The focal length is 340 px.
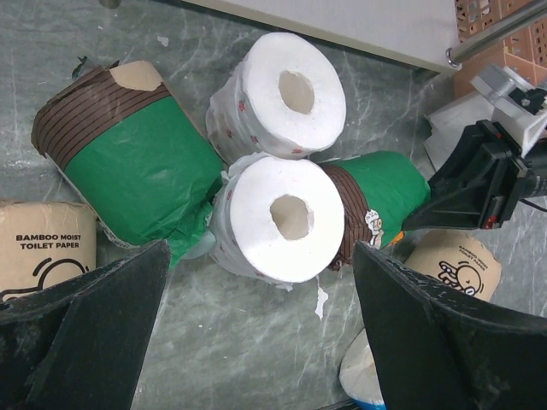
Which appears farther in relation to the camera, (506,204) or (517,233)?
(517,233)

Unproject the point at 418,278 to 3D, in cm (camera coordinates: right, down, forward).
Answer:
(4.5, 2.2, 10.4)

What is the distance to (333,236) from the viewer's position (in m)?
0.30

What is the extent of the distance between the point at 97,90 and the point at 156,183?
77mm

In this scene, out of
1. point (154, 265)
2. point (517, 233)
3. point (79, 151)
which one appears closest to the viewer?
point (154, 265)

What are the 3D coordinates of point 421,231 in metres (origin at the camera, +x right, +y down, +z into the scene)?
(0.228, 0.038, 0.510)

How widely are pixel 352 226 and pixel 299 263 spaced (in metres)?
0.08

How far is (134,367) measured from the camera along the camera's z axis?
0.353 ft

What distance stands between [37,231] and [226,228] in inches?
5.16

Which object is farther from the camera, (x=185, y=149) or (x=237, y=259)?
(x=237, y=259)

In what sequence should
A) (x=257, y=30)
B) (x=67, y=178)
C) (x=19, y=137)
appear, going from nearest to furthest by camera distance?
(x=67, y=178)
(x=19, y=137)
(x=257, y=30)

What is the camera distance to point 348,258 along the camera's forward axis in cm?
34.4

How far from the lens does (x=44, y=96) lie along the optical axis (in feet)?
1.04

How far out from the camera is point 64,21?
1.088 ft

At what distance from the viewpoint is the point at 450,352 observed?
0.251 ft

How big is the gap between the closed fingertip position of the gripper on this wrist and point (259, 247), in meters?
0.12

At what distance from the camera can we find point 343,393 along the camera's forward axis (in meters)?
0.41

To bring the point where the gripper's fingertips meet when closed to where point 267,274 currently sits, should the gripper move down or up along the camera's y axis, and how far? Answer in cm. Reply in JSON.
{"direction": "down", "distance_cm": 3.5}

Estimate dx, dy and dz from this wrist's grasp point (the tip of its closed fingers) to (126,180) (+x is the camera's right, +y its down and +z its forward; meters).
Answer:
(-0.109, -0.038, 0.097)

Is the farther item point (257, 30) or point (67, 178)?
point (257, 30)

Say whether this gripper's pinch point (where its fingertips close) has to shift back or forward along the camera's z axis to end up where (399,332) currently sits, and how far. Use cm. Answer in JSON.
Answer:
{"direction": "back", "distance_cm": 4.7}

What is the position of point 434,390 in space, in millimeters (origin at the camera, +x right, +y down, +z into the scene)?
(41, 46, 83)

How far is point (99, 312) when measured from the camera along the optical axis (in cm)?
8.1

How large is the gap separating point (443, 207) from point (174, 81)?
12.81 inches

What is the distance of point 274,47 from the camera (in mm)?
297

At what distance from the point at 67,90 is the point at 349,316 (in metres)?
0.39

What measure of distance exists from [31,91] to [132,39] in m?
0.12
